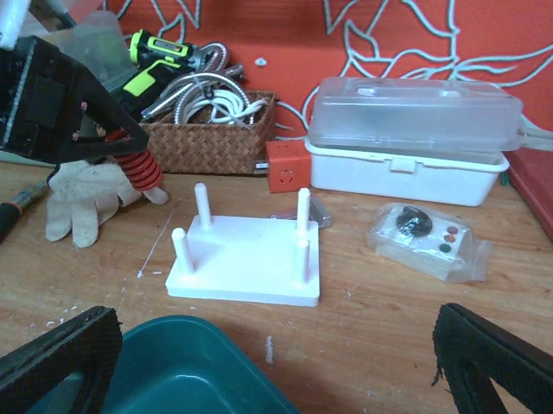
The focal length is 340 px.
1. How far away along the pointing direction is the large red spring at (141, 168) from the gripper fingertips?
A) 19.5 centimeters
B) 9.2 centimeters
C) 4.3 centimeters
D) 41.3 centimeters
A
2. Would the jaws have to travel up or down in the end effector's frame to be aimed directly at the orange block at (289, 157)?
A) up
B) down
B
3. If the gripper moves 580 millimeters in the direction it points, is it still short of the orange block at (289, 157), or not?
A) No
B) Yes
A
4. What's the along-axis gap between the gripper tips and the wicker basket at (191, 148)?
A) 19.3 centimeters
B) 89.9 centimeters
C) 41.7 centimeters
C
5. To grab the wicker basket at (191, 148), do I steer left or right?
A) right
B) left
B
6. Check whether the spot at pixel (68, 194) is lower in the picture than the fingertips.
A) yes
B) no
B
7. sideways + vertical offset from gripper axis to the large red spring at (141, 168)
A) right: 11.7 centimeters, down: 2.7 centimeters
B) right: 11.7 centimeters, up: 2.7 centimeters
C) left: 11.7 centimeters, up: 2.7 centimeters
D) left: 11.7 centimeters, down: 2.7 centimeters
D
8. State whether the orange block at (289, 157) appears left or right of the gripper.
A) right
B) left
A
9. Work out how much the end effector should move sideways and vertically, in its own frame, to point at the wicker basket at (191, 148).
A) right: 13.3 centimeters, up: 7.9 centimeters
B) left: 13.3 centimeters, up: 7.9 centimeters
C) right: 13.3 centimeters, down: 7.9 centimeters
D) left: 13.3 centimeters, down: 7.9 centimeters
D
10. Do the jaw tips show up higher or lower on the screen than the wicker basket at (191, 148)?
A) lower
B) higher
A
